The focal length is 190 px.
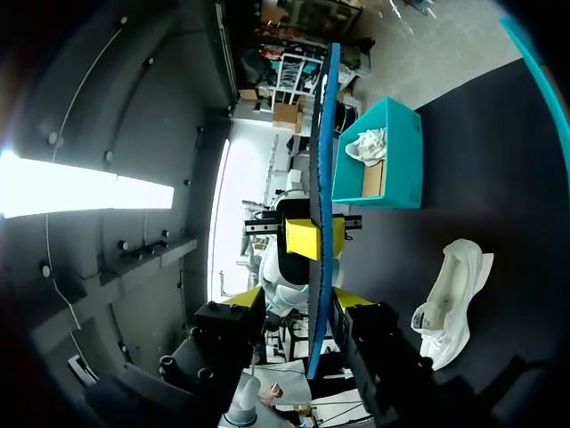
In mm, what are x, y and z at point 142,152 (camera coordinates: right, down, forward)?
(-2532, -1093, 2141)

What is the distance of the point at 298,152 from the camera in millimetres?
3505

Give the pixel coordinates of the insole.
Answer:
(322, 134)

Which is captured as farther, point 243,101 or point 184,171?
point 243,101

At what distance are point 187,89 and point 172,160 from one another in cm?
160.8

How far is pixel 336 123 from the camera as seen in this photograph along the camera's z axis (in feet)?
4.61

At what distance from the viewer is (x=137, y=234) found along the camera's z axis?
2.36 meters

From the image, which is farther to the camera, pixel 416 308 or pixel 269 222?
pixel 416 308

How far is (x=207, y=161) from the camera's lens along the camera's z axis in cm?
436.0

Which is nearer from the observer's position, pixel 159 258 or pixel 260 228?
pixel 260 228

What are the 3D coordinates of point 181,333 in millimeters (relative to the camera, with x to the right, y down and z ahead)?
(-3538, 3475, 4096)

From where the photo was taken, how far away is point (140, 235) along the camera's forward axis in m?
2.44

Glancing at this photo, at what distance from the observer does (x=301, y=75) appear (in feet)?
9.08

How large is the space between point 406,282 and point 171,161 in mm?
4267

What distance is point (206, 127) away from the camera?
13.933 feet

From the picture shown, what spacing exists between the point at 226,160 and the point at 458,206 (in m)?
5.03

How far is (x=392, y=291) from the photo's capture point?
0.49 m

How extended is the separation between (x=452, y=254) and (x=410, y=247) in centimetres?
24.4
